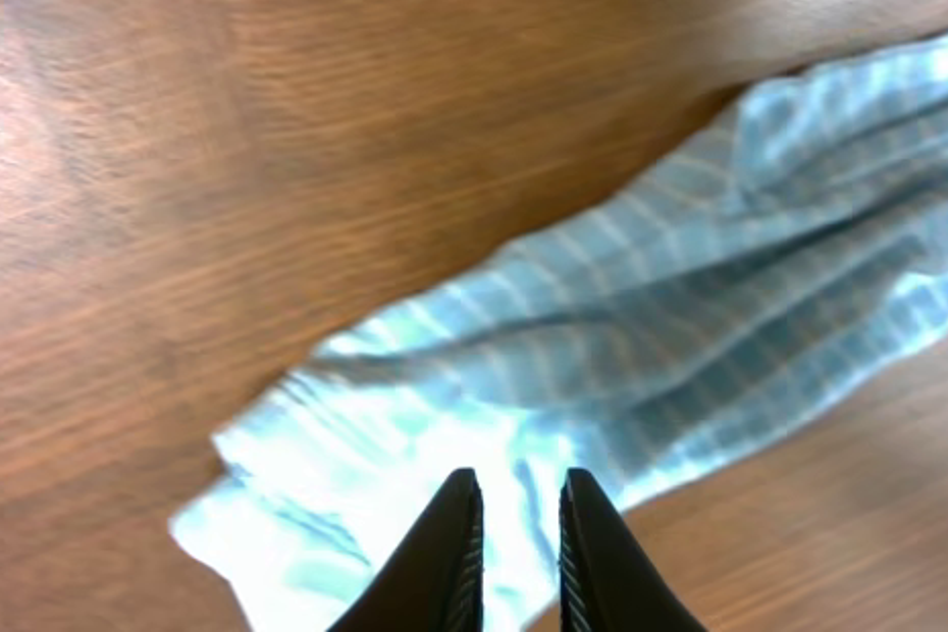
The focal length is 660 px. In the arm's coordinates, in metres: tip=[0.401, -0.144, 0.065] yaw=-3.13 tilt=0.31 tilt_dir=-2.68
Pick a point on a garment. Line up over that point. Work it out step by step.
Garment: at (944, 166)
Going straight down, the gripper lands at: (441, 307)
Error right in the image ≈ 0.146 m
Error up in the image ≈ 0.030 m
Image right, in the arm's axes = (cos(yaw), sin(yaw)) = (cos(-3.13), sin(-3.13)) = (-1.000, -0.012)
Image up, in the arm's axes = (-sin(yaw), cos(yaw)) = (0.012, -1.000)
Move = error right * image right + error up * image up = 0.146 * (-1.000, -0.012) + 0.030 * (0.012, -1.000) = (-0.146, -0.032) m
New position = tip + move = (0.401, -0.144) + (-0.146, -0.032) = (0.255, -0.176) m
Distance to move = sqrt((-0.146)^2 + (-0.032)^2) = 0.149 m
Already lined up (within 0.02 m)? 0.149 >= 0.02, so no
